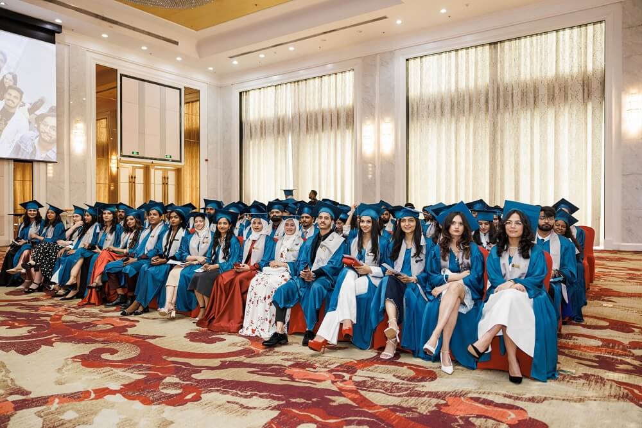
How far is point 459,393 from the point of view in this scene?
314 cm

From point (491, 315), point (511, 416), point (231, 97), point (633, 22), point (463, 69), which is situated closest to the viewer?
point (511, 416)

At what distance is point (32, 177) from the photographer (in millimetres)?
11695

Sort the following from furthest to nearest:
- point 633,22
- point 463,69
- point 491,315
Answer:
point 463,69
point 633,22
point 491,315

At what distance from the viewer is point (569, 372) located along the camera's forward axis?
3504 millimetres

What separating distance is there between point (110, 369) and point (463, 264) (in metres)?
3.03

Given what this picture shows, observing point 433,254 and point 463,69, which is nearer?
point 433,254

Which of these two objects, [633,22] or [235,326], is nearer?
[235,326]

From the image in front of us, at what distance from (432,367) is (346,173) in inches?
401

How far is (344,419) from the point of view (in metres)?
2.72

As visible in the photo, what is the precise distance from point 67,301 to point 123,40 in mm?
8806

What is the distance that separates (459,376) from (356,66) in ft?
35.9

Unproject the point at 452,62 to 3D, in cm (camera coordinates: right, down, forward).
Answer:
(333, -383, 1168)

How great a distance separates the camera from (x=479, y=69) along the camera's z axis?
11.3m

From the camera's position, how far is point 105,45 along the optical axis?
1288 centimetres

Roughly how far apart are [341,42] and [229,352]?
10.6 metres

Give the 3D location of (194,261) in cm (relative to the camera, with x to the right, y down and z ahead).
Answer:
(-156, 58, 569)

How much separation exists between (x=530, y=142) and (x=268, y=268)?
321 inches

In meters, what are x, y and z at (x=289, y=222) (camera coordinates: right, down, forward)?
(-0.35, 0.09, 5.25)

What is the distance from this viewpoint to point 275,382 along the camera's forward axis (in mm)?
3334

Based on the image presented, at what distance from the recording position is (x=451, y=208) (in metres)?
4.28

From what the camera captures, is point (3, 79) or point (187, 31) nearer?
point (3, 79)

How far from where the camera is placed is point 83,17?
11227 millimetres
